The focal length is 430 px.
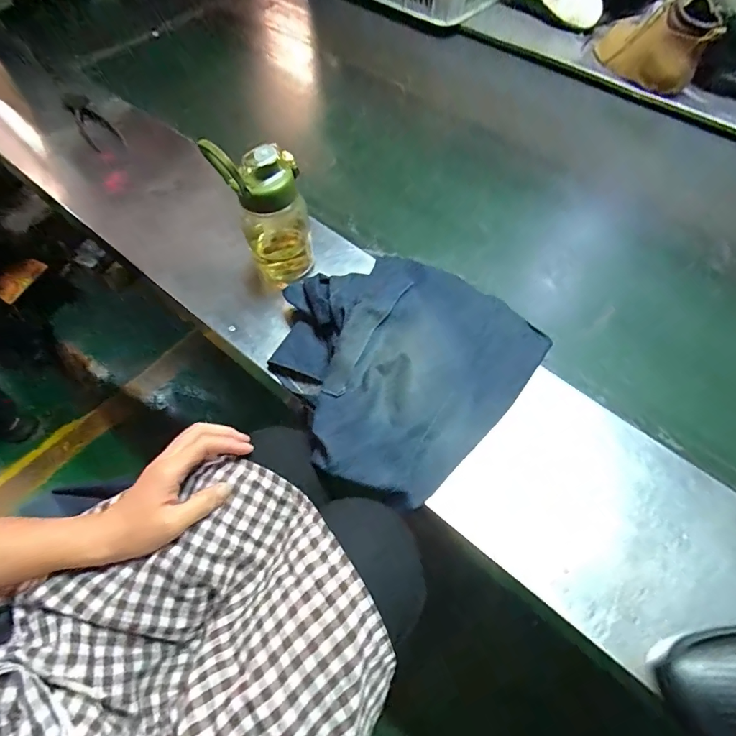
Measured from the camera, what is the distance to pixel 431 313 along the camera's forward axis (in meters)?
0.531

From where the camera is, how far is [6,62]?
90.2cm

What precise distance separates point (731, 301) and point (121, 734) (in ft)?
2.926

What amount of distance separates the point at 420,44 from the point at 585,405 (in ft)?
2.784

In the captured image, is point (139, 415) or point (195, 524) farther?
point (139, 415)

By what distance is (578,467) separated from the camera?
1.686ft

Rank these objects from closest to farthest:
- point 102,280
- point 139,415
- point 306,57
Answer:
point 306,57, point 139,415, point 102,280

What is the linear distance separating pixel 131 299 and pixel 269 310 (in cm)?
104.0

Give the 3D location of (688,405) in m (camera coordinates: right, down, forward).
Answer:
(0.444, 0.051, 0.588)

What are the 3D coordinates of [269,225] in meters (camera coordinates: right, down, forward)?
(-0.138, -0.199, 0.594)

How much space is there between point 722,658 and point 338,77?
4.004 ft

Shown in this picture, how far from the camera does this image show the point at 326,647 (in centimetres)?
33.7

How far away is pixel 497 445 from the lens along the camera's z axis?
1.693 ft

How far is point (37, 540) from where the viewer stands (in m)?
0.355

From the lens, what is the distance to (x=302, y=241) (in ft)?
1.949

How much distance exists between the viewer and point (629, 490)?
1.639ft

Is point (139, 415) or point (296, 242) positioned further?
point (139, 415)

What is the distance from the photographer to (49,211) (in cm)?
146.0

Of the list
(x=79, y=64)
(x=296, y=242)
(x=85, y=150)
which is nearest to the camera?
(x=296, y=242)

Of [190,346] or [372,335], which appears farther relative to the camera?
[190,346]

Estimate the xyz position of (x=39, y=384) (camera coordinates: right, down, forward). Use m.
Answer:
(-1.019, 0.050, 1.319)

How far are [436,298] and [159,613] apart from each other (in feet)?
1.449

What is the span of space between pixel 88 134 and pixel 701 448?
1.141 metres
